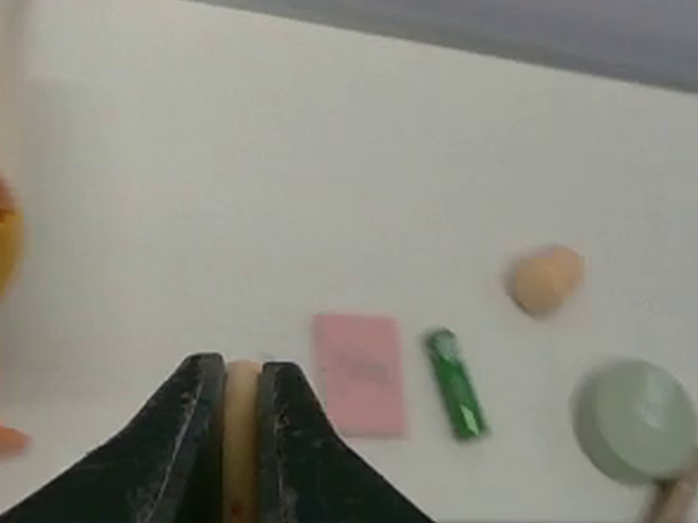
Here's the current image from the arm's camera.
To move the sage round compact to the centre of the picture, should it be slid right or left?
left

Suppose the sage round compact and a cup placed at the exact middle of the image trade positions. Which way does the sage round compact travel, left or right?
left

